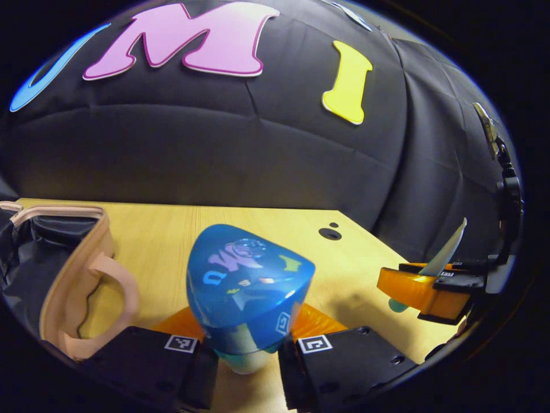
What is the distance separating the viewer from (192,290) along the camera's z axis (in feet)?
0.212

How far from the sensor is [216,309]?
57 millimetres

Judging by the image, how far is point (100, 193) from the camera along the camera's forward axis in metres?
0.272

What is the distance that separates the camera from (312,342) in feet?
0.210

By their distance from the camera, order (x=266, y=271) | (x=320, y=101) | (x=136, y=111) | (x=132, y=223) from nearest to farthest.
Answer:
1. (x=266, y=271)
2. (x=136, y=111)
3. (x=132, y=223)
4. (x=320, y=101)

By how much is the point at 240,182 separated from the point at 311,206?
8.21 inches

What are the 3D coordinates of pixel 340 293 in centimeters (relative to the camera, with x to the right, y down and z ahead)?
(9.9, 14.1, 22.8)

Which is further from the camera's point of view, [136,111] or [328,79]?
[328,79]

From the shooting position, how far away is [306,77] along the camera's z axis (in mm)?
288

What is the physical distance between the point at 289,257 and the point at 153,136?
0.328 metres

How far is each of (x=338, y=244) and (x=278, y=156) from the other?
0.792 feet

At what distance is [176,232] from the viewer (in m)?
0.283

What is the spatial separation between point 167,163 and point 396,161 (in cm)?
67.2

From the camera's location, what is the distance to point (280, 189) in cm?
42.3

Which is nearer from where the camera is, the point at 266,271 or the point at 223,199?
the point at 266,271

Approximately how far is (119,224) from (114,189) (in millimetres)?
105

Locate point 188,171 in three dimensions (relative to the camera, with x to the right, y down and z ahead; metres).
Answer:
(-0.169, -0.079, 0.325)

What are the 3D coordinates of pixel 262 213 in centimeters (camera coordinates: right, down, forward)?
(-2.9, 1.7, 42.0)

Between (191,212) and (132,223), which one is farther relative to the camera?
(191,212)

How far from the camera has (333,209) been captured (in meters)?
0.523

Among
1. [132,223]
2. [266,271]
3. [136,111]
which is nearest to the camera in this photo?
[266,271]

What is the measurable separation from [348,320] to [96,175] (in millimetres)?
534

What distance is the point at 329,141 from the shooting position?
1.290 ft
